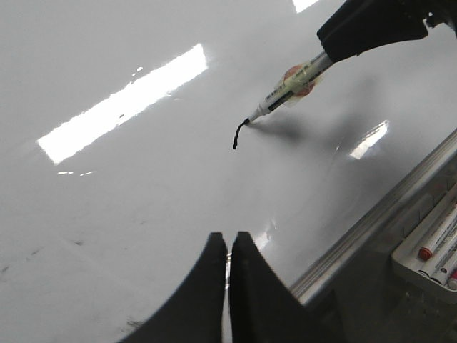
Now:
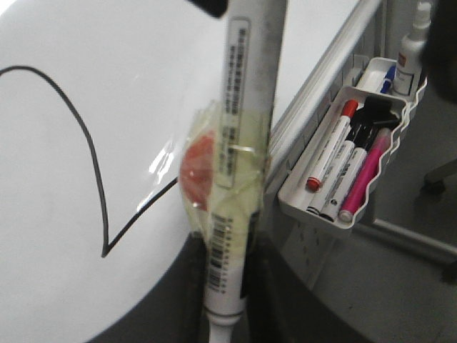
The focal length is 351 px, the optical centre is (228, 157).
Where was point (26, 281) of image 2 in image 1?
hidden
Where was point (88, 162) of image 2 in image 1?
[279, 178]
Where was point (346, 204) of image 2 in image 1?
[455, 274]
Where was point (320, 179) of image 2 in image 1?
[432, 251]
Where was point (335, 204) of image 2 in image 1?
[444, 271]
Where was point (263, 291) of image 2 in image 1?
on the gripper
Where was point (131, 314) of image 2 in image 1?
on the gripper
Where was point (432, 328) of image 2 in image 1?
out of view
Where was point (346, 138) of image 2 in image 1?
out of view
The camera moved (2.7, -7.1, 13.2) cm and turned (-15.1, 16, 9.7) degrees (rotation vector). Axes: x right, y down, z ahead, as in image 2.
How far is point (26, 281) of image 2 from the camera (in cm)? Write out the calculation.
Same point in image 1: hidden, so can't triangulate
Depth by eye ≈ 17.1 cm
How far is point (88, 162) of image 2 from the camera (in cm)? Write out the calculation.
Same point in image 1: (279, 178)
Lens distortion: small
Without the rotation = (279, 178) rotated by (15.1, -16, -9.7) degrees = (175, 84)
Parallax in x = 175 - 88 = 87 px
Pixels from centre = 175 - 228 = -53 px
Depth = (focal length * move right - pixels from centre * move ahead) / parallax = (351 * 2.7 - (-53) * 13.2) / 87 = (947.7 - (-699.6)) / 87 = 1647.3 / 87 = 18.9 cm
